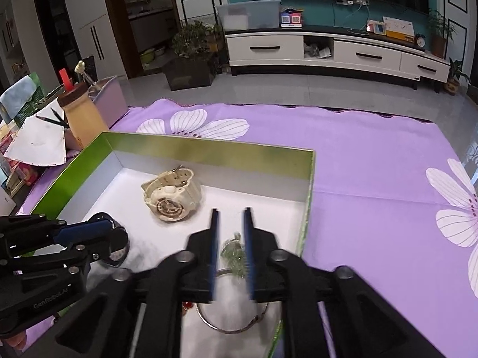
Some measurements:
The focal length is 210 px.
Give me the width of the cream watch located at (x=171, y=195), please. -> Approximately 0.059 m.
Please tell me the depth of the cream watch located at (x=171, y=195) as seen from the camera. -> Approximately 0.200 m.
